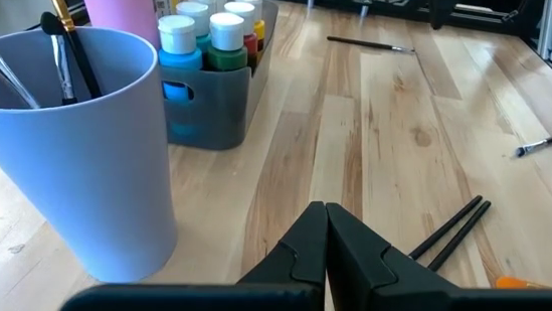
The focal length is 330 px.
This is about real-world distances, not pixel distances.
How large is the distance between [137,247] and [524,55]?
26.11 inches

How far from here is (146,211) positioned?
174 mm

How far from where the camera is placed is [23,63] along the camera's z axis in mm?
159

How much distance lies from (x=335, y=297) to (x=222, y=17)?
0.802ft

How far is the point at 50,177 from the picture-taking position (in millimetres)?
133

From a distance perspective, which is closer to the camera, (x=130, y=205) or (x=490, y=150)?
(x=130, y=205)

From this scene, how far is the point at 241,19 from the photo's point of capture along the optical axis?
270 millimetres

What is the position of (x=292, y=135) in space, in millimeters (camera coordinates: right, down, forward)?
(17, -20, 327)

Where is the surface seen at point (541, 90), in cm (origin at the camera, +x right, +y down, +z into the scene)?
(38.4, -9.5, 44.8)

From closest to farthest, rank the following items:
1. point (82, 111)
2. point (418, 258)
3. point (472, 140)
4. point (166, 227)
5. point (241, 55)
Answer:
point (82, 111) → point (166, 227) → point (418, 258) → point (241, 55) → point (472, 140)

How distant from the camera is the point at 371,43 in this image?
0.530 m

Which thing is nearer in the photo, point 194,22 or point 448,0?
point 194,22

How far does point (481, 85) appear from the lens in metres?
0.446

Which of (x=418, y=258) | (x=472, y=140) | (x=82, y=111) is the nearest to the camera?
(x=82, y=111)

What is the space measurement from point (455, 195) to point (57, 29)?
0.987 ft

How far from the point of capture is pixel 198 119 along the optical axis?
27.9cm

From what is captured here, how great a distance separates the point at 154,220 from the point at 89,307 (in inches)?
6.27

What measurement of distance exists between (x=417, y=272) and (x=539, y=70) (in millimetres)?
612

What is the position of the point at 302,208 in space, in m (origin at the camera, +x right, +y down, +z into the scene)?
(0.021, 0.042, 0.256)

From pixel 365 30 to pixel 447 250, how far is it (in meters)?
0.454

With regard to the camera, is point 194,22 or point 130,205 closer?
point 130,205

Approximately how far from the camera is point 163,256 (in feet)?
0.690

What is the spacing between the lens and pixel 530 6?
1.908ft
